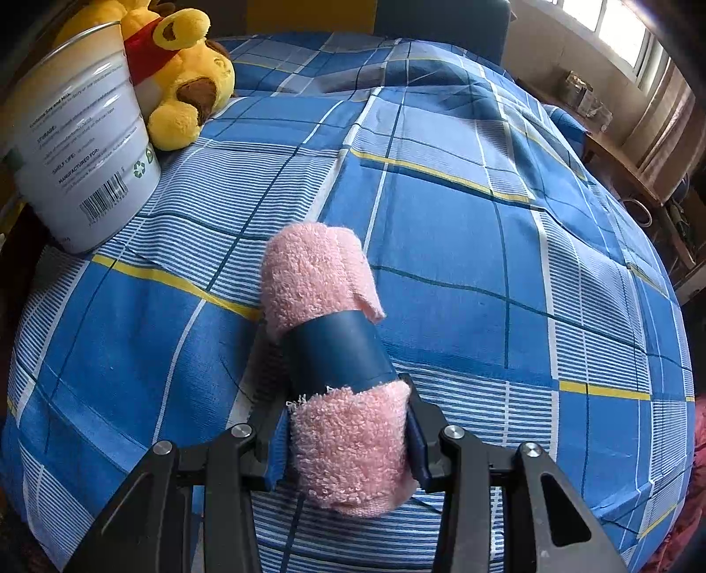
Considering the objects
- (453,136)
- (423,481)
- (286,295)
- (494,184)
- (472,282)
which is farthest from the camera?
(453,136)

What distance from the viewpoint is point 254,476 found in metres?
0.06

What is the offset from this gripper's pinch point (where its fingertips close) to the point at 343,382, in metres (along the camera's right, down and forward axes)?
(-0.002, -0.011, -0.040)

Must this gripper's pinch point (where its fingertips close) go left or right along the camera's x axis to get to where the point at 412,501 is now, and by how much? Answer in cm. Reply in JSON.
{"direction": "right", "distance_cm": 2.8}

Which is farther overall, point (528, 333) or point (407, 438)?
point (528, 333)

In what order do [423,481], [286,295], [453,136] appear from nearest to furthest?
[423,481]
[286,295]
[453,136]

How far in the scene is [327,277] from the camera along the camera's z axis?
0.10 meters

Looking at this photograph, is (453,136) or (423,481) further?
(453,136)

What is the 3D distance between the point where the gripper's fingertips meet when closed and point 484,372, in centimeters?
7.3

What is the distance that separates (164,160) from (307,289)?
232 mm

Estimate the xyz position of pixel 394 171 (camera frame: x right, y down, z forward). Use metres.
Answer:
(0.038, -0.108, 0.194)

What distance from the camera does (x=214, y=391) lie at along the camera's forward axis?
4.48 inches

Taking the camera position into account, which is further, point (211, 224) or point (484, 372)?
point (211, 224)

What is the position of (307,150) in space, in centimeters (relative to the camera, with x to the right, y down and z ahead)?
(-3.3, -13.3, 20.0)

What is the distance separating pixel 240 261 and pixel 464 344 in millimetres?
135

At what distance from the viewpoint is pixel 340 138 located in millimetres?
212

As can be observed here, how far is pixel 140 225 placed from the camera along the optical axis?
0.16m

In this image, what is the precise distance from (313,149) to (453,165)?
0.411 feet

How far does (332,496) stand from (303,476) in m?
0.01

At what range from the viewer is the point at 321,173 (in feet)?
0.61

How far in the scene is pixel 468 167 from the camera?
20.8cm

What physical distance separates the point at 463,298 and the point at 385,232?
63 millimetres

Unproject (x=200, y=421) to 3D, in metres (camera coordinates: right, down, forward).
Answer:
(-0.069, 0.054, 0.106)

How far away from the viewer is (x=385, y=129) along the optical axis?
0.23m

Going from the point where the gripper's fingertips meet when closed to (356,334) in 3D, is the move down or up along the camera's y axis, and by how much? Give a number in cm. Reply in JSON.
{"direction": "up", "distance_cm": 2.7}

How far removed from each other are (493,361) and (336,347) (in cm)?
9.5

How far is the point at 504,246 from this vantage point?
0.17 m
